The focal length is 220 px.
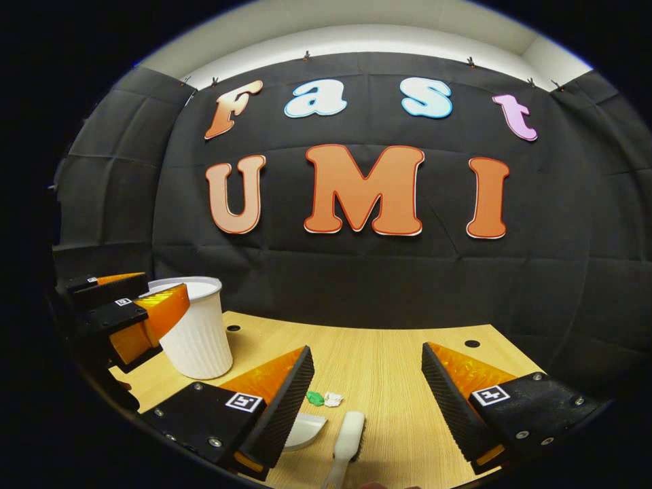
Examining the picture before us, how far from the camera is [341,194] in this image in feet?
1.79

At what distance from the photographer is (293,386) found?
0.09 m

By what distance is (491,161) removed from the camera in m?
0.44

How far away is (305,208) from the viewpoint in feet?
1.91

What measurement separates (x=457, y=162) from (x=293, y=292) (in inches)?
24.86

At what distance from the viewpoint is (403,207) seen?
51.5 centimetres

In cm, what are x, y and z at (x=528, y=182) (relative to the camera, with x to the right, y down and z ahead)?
(60.0, -22.7, 41.7)

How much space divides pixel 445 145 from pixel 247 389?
658mm

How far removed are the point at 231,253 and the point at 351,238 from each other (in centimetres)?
38.1

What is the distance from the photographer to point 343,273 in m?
0.58

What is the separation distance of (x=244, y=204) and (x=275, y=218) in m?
0.12

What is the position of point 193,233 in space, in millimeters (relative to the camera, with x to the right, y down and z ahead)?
(-462, -43, 653)

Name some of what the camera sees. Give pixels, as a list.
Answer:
- tabletop [398, 380]
- garbage bin [197, 336]
- broom [347, 441]

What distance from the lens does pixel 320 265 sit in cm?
59.8

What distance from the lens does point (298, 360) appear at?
11.3cm
